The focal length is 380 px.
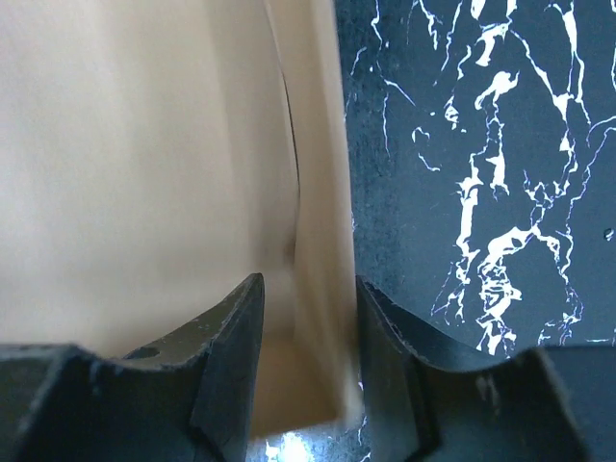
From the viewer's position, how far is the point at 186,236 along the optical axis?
16.0 centimetres

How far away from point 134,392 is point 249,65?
131 millimetres

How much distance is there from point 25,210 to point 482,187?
199 mm

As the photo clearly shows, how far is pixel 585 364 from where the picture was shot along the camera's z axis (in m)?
0.033

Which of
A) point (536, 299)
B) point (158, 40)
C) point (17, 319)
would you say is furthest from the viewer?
point (536, 299)

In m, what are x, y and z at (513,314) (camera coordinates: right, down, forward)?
(0.112, 0.044, 0.208)

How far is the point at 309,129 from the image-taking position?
0.141 meters

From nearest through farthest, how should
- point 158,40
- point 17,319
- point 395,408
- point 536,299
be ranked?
point 395,408 → point 158,40 → point 17,319 → point 536,299

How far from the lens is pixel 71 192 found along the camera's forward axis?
0.147 m

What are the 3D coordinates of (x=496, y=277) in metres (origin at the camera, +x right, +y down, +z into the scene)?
(0.098, 0.023, 0.199)

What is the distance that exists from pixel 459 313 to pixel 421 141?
9.5 cm

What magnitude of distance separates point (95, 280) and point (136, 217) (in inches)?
1.31

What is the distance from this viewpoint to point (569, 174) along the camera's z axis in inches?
7.43

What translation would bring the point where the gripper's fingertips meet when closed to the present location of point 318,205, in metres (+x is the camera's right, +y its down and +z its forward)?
(0.004, -0.031, -0.004)

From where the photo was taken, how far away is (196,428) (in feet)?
0.207

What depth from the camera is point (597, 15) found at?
168 millimetres

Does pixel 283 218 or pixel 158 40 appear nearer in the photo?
pixel 158 40

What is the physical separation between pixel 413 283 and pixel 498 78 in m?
0.103

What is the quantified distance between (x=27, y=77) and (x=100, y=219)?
0.185 ft

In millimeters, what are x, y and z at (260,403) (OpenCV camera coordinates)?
(-18, 60, 134)

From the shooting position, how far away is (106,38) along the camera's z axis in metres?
0.135

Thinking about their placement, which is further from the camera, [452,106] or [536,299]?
[536,299]

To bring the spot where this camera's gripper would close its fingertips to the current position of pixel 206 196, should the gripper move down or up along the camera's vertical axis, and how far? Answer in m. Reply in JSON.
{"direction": "up", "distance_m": 0.035}

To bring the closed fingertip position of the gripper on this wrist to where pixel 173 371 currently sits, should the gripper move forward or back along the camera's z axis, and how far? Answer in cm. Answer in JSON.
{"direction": "back", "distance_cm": 9.6}

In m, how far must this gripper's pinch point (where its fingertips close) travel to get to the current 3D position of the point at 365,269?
0.045

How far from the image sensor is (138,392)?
0.151 ft

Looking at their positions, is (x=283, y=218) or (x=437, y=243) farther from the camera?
(x=437, y=243)
